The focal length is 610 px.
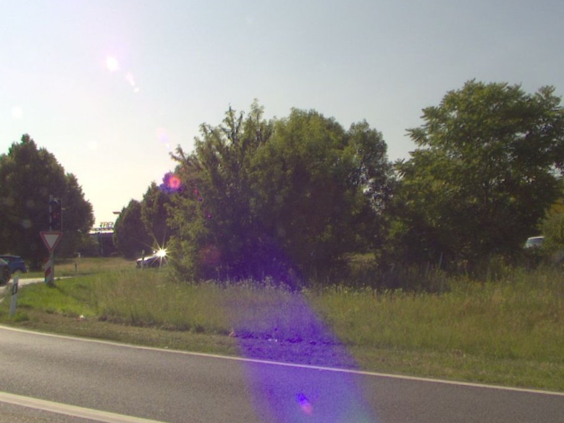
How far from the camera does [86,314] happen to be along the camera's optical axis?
1488 cm

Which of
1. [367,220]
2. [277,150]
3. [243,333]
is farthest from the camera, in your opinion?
[367,220]

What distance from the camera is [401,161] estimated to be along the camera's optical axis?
122ft

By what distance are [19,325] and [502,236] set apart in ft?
80.6

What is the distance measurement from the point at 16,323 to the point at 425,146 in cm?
2708

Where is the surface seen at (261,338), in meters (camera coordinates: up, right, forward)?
(-2.30, -0.39, 11.32)

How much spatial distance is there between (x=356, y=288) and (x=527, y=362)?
9.57 metres

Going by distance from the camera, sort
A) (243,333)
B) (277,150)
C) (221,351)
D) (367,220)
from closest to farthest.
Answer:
(221,351) < (243,333) < (277,150) < (367,220)

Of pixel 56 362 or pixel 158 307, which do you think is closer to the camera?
pixel 56 362

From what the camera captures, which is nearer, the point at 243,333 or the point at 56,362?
the point at 56,362

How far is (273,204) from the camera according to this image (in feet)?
74.4

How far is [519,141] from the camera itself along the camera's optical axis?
29483mm

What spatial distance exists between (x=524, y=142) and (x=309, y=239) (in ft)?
37.6

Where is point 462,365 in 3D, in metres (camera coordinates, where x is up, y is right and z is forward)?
(-2.10, 2.56, 8.75)

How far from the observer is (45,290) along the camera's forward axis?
1974 centimetres

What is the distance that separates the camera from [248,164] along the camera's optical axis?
25.6 meters

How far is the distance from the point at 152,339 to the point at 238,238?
1466cm

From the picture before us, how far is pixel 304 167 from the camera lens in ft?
81.5

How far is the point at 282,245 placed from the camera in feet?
79.6

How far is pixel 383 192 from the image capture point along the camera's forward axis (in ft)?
100

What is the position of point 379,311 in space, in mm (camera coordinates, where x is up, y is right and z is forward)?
(-2086, 2084, 13199)

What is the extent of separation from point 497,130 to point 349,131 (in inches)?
276

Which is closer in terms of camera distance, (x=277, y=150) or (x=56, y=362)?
(x=56, y=362)
